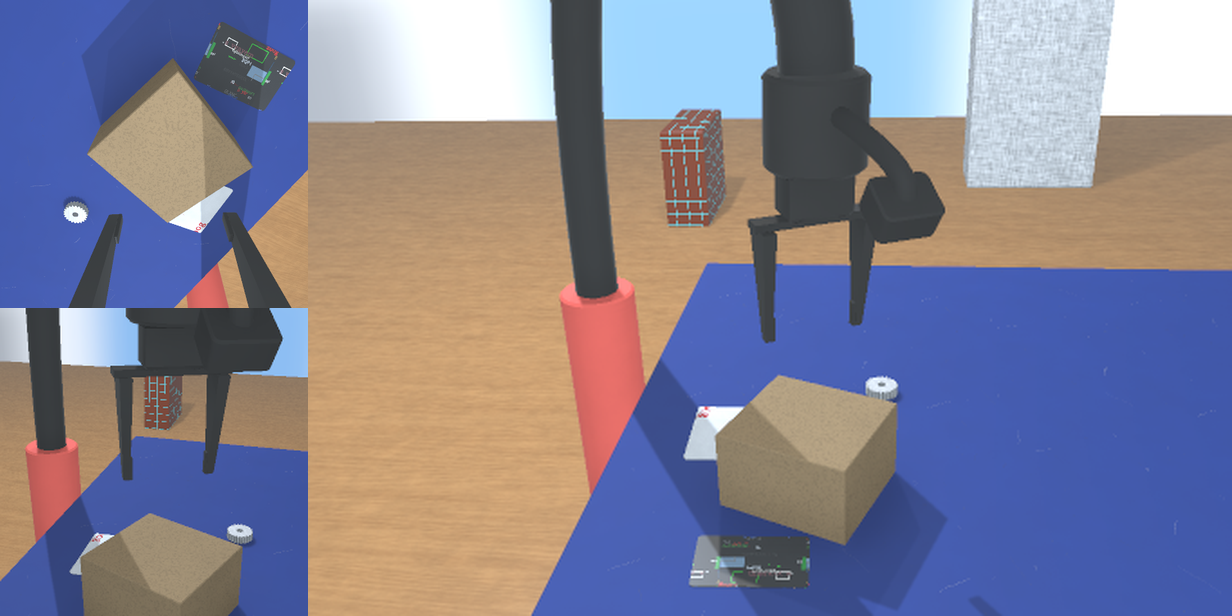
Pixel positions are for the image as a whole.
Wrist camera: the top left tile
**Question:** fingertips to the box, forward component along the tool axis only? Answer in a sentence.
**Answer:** Measured along the approach axis, the fingertips are short of the box by 77 millimetres.

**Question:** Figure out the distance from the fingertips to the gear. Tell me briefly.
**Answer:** Measured from the fingertips, the gear is 212 millimetres away.

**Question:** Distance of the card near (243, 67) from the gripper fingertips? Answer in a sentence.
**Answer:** The card near (243, 67) is located 175 millimetres from the end effector's fingertips.

